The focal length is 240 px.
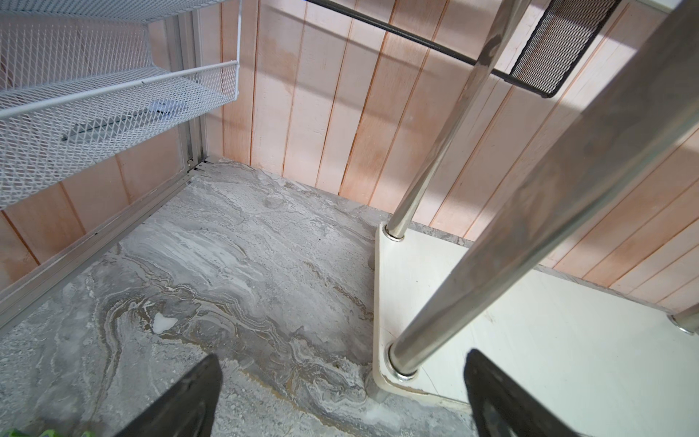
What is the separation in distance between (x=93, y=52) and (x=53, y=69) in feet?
0.140

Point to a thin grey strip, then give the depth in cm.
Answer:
(110, 123), 20.5 cm

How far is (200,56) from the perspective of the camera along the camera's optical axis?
15.08 inches

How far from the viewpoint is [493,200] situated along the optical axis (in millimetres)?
463

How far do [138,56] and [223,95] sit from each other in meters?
0.116

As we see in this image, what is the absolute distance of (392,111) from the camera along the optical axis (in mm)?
406

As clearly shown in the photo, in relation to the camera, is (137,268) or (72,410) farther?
(137,268)

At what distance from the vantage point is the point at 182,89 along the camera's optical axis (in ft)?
0.887

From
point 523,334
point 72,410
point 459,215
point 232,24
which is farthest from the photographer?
point 459,215

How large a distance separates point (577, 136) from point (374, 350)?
0.194m

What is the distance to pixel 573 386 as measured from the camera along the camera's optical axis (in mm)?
234

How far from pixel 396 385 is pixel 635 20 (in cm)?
50.5

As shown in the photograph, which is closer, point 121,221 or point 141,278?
point 141,278

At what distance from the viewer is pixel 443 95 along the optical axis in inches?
15.16

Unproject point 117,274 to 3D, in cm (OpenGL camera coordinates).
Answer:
(-24.0, -5.0, -26.0)

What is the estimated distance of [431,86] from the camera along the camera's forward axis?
1.250ft

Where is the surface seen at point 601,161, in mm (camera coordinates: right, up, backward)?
(96, 22, -91)

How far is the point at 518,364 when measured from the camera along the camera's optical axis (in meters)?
0.234
